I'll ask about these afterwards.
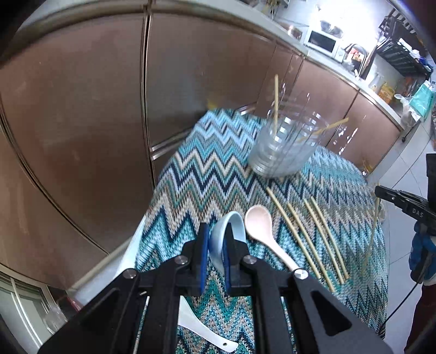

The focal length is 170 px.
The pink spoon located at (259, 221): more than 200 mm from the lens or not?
Yes.
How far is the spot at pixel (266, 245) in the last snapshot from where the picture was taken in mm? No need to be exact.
228 mm.
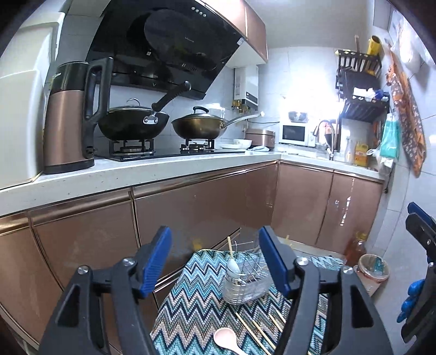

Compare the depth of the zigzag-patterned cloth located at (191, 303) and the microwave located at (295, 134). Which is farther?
The microwave.
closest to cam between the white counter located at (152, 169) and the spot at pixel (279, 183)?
The white counter located at (152, 169).
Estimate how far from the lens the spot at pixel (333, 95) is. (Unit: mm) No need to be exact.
1254 mm.
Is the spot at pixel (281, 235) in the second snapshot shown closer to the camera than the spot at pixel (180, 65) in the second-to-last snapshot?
No.
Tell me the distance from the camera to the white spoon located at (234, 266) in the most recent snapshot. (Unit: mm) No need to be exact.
338 mm.
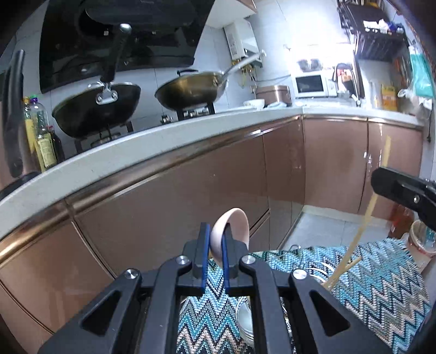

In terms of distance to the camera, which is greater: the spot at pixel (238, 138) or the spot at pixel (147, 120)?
The spot at pixel (147, 120).
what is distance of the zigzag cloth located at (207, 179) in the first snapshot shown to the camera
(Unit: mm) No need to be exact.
294 mm.
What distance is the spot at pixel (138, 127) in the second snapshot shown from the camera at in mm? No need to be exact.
530 mm.
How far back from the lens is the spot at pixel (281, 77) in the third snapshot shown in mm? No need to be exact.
1301 mm.
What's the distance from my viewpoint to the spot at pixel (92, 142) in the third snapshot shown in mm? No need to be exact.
431 mm.
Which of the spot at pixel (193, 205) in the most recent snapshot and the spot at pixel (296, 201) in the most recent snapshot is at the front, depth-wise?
The spot at pixel (193, 205) in the most recent snapshot.
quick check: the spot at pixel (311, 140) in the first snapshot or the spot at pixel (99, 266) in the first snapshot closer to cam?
The spot at pixel (311, 140) in the first snapshot.
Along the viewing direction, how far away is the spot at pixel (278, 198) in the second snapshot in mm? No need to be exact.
1318 mm.
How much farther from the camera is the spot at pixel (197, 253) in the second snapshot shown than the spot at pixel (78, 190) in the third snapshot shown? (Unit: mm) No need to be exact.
384 mm.
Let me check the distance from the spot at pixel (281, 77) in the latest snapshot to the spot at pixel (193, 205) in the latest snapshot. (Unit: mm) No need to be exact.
1578 mm.
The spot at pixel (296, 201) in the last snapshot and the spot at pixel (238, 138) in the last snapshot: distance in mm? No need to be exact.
715 mm.
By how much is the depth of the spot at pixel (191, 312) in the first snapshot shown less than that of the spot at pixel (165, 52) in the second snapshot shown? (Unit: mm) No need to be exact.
492 mm.
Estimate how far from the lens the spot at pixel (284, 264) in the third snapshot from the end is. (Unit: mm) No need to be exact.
216 mm.
